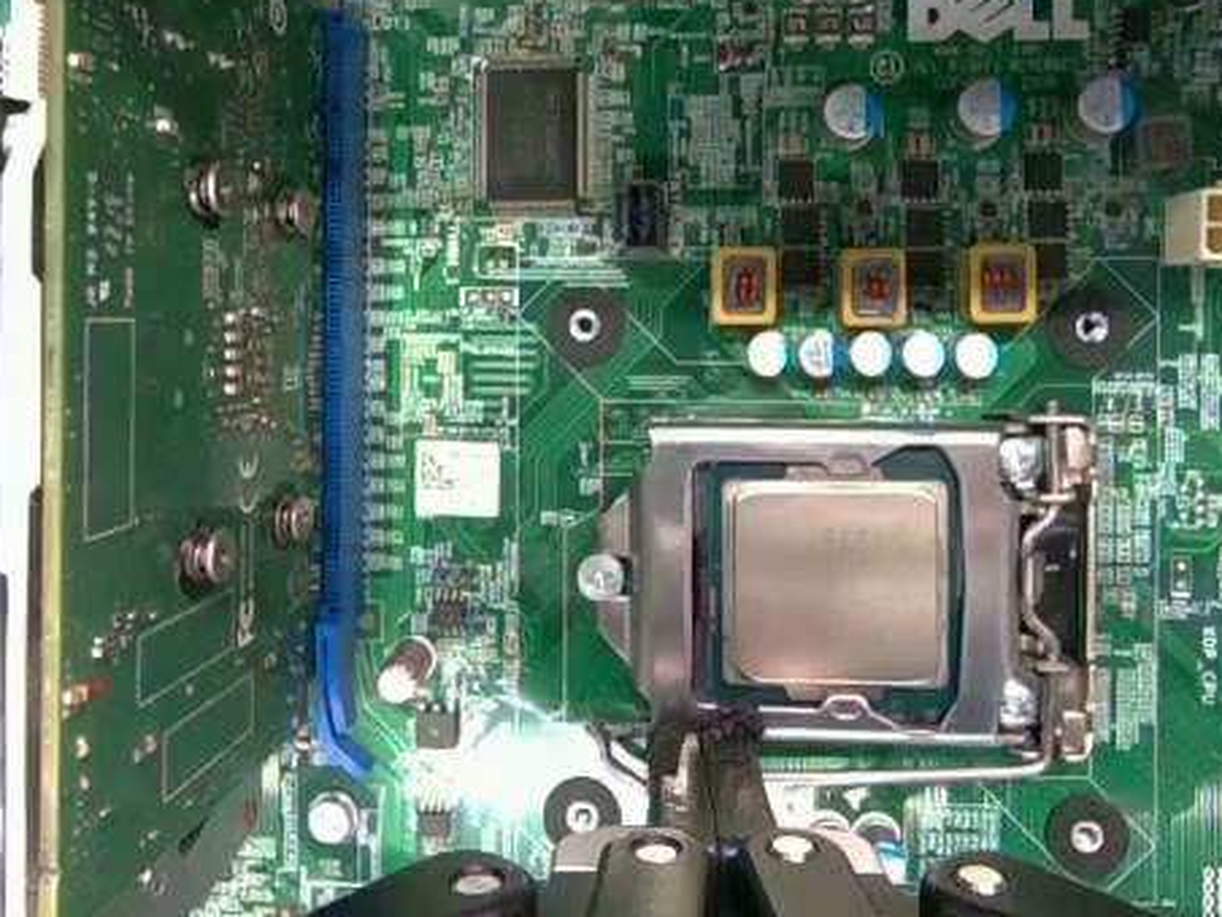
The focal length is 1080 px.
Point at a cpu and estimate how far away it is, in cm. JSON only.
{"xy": [842, 585], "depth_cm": 15.5}
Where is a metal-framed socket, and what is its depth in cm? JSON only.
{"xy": [1039, 596], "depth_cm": 15.5}
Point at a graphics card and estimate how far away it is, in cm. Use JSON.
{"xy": [123, 342], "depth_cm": 10.4}
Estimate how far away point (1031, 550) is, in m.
0.155
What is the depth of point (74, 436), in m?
0.097
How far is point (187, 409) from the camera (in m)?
0.116
